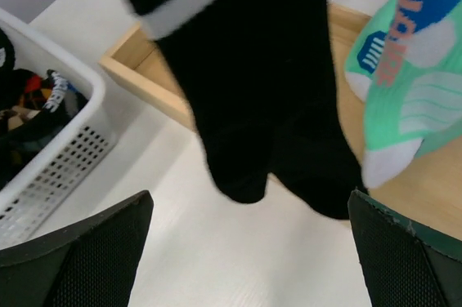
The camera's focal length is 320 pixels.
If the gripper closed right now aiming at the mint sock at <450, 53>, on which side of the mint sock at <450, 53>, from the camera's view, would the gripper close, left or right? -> Left.
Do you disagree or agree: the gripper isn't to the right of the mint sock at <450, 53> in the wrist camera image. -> Agree.
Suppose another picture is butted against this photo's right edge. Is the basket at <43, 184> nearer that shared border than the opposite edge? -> No.
